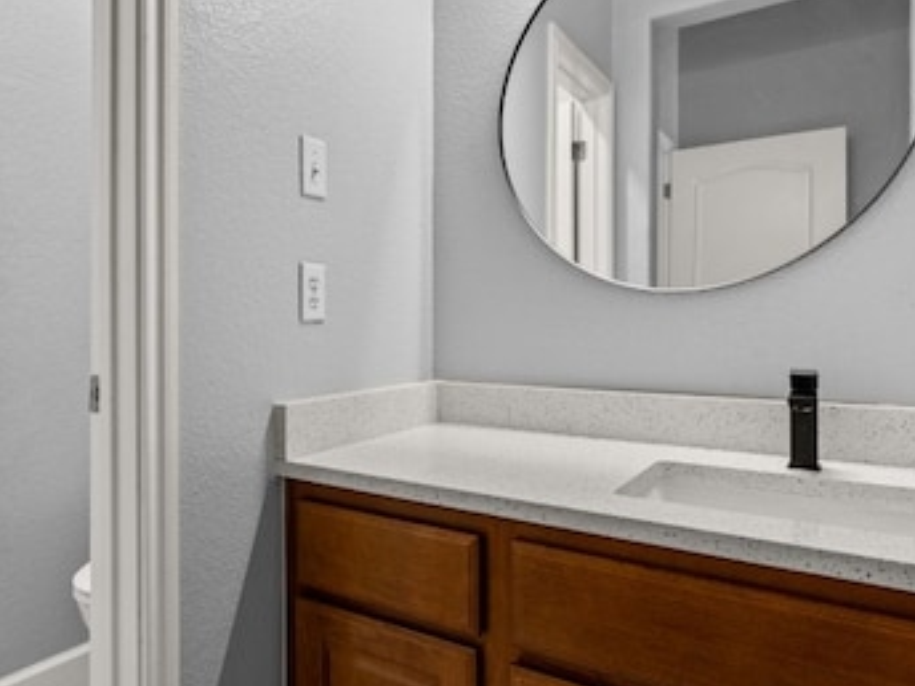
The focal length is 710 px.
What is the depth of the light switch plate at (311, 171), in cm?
145.0
